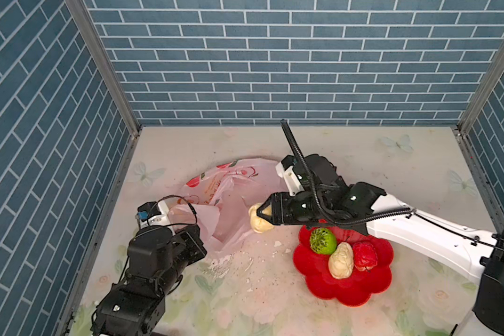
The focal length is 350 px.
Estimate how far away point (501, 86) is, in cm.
107.8
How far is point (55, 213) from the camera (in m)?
0.840
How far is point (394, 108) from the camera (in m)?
1.218
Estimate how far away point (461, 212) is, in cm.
103.5
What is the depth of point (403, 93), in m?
1.168
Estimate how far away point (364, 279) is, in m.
0.879
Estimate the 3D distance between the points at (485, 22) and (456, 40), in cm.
8.3
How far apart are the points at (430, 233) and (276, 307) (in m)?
0.482
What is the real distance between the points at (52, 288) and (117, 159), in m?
0.459
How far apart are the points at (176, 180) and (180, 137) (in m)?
0.205
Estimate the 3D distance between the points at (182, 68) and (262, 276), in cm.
66.8
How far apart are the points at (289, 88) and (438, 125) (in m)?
0.575
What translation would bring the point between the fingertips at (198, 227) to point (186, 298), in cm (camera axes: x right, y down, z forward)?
-5.4, 19.5, 9.2
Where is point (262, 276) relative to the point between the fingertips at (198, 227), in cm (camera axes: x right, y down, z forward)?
13.2, 15.1, 12.5
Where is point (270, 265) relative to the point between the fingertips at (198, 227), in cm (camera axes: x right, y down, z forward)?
15.1, 13.1, 14.9
